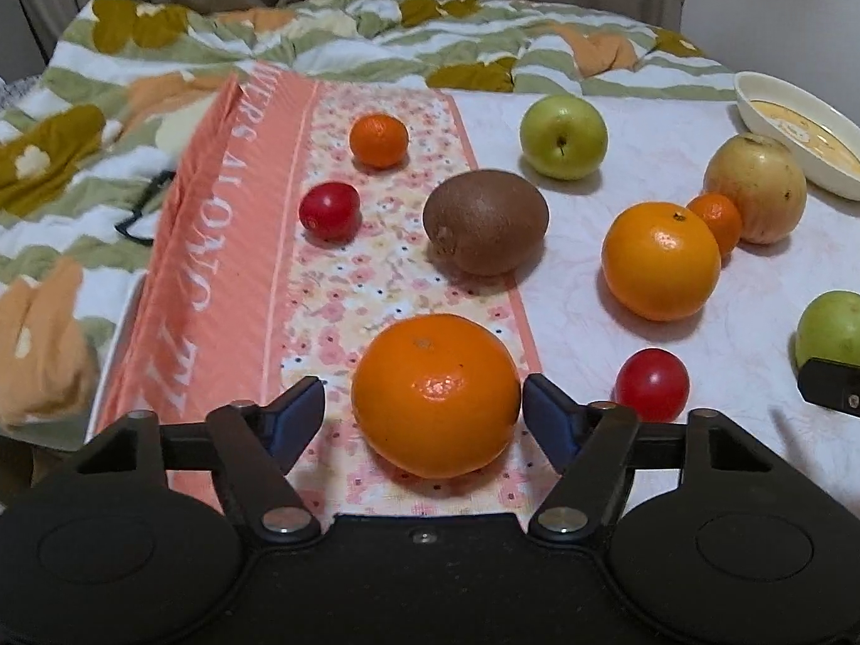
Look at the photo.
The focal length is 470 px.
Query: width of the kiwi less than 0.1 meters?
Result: Yes.
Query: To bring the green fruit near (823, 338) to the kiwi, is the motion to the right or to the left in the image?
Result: left
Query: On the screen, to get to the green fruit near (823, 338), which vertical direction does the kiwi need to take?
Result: down
